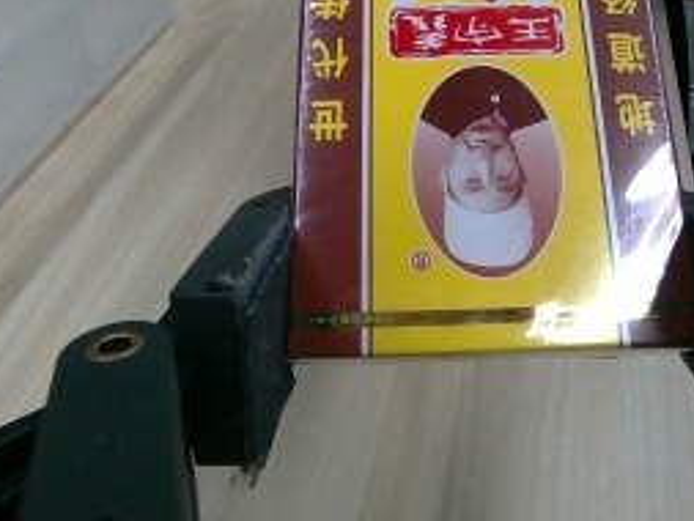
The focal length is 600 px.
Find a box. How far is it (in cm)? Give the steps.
Location: (489, 239)
Opposite edges: (300, 111), (667, 111)
Span in the image = 667 − 300 = 367 px
Actual span ≈ 5.9 cm
Depth = focal length × actual span ÷ span in the image = 600 × 5.9 ÷ 367 = 9.6 cm
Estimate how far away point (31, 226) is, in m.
0.212
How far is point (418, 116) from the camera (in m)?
0.095
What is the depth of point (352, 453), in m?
0.169
